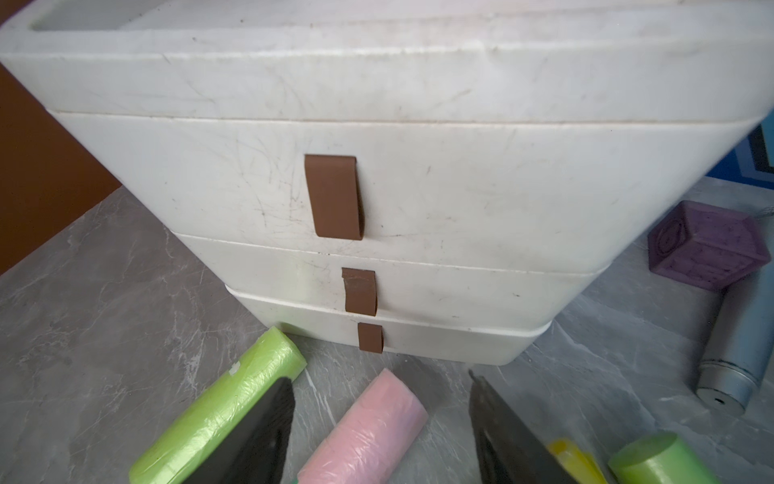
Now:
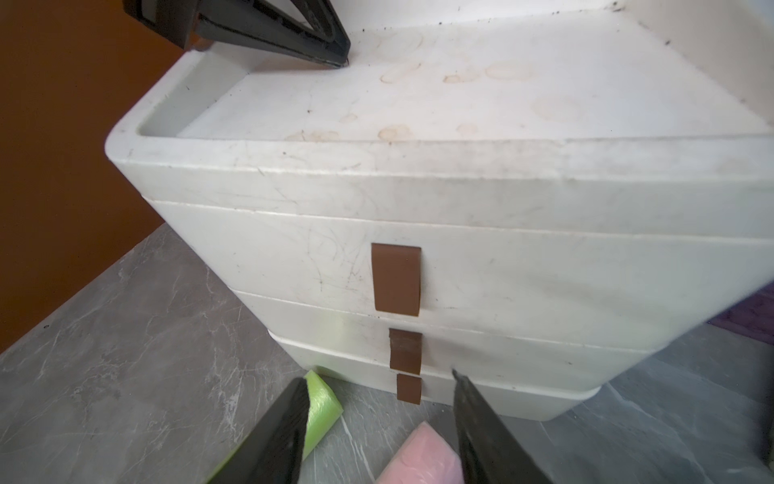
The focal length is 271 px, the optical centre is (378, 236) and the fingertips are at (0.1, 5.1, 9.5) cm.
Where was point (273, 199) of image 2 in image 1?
[188, 98]
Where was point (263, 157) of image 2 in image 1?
[169, 43]
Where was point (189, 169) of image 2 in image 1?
[85, 60]
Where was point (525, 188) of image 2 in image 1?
[449, 65]
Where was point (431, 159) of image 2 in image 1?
[353, 37]
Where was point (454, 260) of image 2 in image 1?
[391, 172]
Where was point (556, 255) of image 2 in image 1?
[490, 158]
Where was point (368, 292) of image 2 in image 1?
[311, 221]
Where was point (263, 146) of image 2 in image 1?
[172, 34]
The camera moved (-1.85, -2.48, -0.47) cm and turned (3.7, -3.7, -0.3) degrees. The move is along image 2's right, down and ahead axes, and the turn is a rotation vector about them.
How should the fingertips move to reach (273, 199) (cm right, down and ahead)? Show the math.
Match in image 1: (188, 98)
Lens distortion: small
Without the rotation = (188, 98) rotated by (-3.7, 3.7, 0.3) degrees = (219, 124)
Parallax in y = 124 - 199 = -75 px
Pixels from centre = 124 - 236 = -112 px
Depth = (focal length * move down - pixels from centre * move ahead) / parallax = (271 * (-2.48) - (-112) * (-0.47)) / (-75) = (-672.08 - 52.64) / (-75) = -724.72 / (-75) = 9.7 cm
Right of the camera = (x - centre x) * depth / focal length = (273 - 378) * 9.7 / 271 = -3.8 cm
Down from the camera = (y - centre y) * depth / focal length = (199 - 236) * 9.7 / 271 = -1.3 cm
Offset = (right, down, depth) - fingertips = (-3.8, -1.3, 9.7) - (0.1, 5.1, 9.5) = (-3.9, -6.4, 0.2) cm
Between the fingers? no
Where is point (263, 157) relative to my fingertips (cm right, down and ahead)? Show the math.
Match in image 1: (169, 43)
Lens distortion: small
Without the rotation = (169, 43) rotated by (-3.7, 3.7, 0.3) degrees = (204, 75)
Parallax in y = 75 - 157 = -82 px
Pixels from centre = 75 - 236 = -161 px
Depth = (focal length * move down - pixels from centre * move ahead) / parallax = (271 * (-2.48) - (-161) * (-0.47)) / (-82) = (-672.08 - 75.67) / (-82) = -747.75 / (-82) = 9.1 cm
Right of the camera: about -3.9 cm
Down from the camera: about -2.5 cm
Offset = (right, down, depth) - fingertips = (-3.9, -2.5, 9.1) - (0.1, 5.1, 9.5) = (-4.0, -7.6, -0.4) cm
Between the fingers? no
